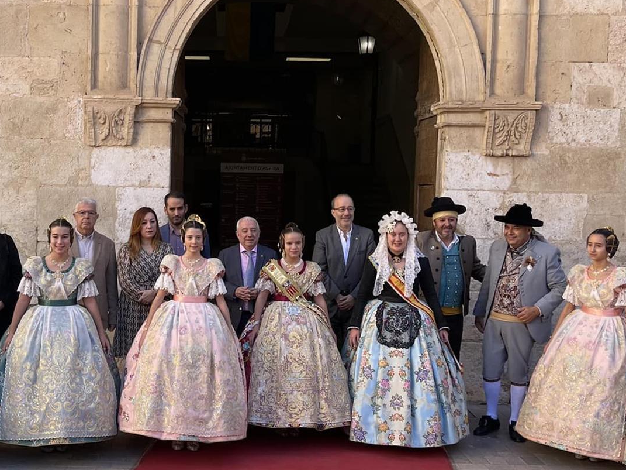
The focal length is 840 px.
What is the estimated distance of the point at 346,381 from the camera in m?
5.82

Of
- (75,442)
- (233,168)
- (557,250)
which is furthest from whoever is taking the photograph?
(233,168)

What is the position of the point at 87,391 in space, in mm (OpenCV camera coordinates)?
(-1408, 974, 5380)

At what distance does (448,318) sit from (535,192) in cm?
165

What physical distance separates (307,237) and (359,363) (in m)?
8.56

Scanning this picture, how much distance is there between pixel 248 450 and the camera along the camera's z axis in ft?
18.9

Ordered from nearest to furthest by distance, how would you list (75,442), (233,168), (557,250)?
1. (75,442)
2. (557,250)
3. (233,168)

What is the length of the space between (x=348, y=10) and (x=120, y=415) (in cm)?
564

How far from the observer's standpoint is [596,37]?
7170 mm

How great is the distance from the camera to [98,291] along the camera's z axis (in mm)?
5953

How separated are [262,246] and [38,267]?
5.06 feet

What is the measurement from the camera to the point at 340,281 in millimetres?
6393

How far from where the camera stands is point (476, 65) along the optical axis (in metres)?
7.19

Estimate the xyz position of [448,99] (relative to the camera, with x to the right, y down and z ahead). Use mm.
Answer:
(1193, -1198, 7283)

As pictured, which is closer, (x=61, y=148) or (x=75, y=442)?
(x=75, y=442)

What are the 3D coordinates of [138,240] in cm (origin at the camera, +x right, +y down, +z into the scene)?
(-128, 3, 625)

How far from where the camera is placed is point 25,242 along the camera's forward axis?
24.6 feet

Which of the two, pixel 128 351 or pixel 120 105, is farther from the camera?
pixel 120 105

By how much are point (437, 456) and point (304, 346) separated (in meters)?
1.17

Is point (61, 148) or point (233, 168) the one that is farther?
point (233, 168)

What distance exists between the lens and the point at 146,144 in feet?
24.1

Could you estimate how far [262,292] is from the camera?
5.87 metres

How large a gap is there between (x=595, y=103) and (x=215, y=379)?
4153mm
